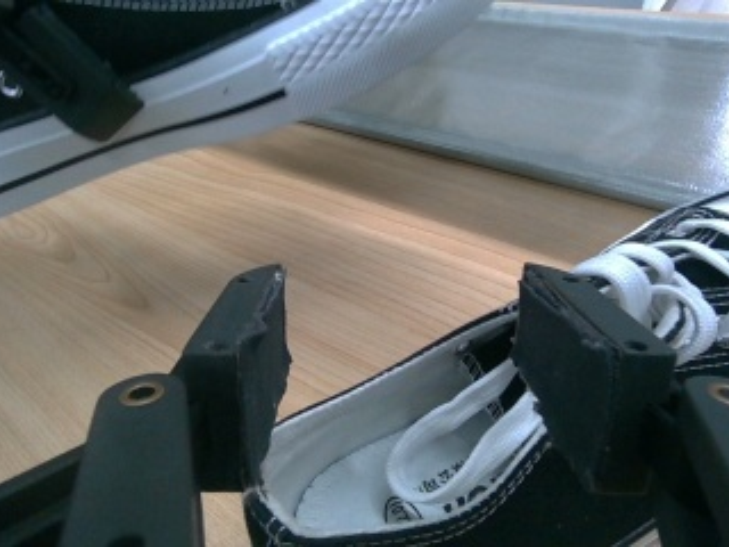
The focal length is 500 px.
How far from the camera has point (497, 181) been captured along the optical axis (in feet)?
0.996

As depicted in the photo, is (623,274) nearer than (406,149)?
Yes

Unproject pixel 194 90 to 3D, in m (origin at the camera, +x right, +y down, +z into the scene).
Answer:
(-0.057, -0.061, 0.165)

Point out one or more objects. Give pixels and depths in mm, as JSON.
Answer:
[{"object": "collar", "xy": [397, 386], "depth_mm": 143}]

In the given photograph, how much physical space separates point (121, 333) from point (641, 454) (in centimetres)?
24.6

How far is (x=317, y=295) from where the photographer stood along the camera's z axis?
0.838 ft

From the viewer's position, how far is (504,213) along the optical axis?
282 millimetres

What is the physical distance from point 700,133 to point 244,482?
1.138ft

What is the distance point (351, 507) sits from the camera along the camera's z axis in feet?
0.492

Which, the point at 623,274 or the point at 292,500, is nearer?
the point at 623,274

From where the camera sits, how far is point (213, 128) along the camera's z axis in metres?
0.177

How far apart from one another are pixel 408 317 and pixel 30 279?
0.233m

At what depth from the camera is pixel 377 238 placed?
0.280 m

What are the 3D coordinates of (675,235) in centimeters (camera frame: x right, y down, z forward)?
(11.5, -1.4, 18.4)

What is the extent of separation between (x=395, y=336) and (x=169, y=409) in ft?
0.562

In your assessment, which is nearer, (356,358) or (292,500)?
(292,500)

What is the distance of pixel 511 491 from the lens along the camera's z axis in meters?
0.118

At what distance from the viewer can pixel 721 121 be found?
0.313m
